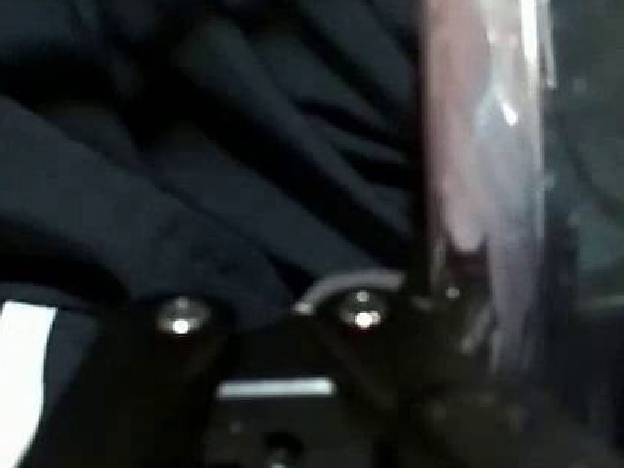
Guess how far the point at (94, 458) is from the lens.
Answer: 10.3 cm
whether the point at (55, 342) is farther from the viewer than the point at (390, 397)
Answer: Yes
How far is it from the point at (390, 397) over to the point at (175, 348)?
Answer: 2.7 cm
